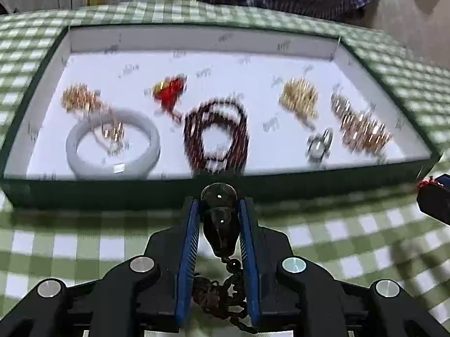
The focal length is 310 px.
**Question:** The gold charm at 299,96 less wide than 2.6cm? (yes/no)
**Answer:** no

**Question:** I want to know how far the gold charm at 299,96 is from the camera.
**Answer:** about 0.269m

